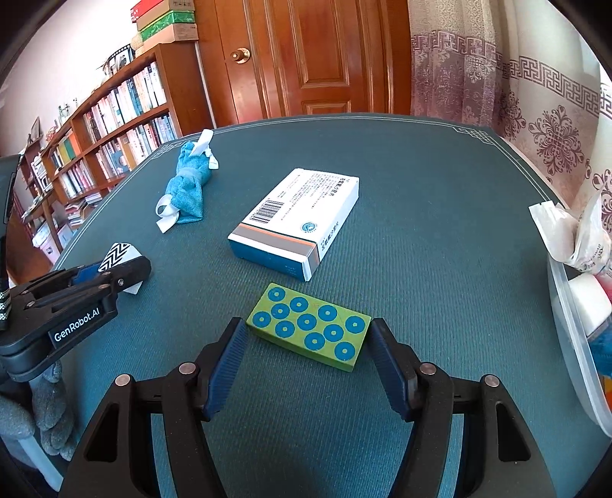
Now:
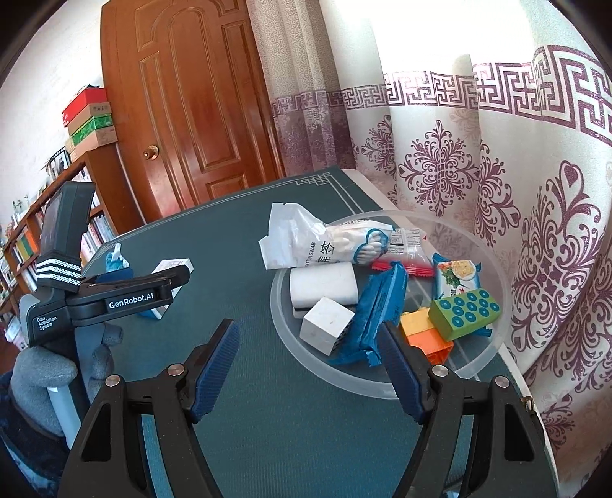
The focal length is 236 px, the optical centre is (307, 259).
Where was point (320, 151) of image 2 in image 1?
[476, 106]
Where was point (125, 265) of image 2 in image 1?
[212, 165]
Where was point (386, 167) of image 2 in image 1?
[546, 156]
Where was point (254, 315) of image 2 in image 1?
[505, 315]
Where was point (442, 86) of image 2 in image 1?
out of view
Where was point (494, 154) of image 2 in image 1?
out of view
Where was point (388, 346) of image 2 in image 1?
on the gripper
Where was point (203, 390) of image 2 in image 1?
on the gripper
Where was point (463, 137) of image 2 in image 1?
out of view
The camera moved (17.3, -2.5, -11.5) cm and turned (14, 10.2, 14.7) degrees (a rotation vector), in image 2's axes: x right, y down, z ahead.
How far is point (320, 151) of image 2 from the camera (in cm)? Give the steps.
In image 1: (476, 106)
Lens distortion: too large to triangulate
Estimated depth ~ 56.0 cm
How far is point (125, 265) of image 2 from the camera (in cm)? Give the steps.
In image 1: (212, 165)
Lens distortion: too large to triangulate
Estimated depth ~ 34.5 cm
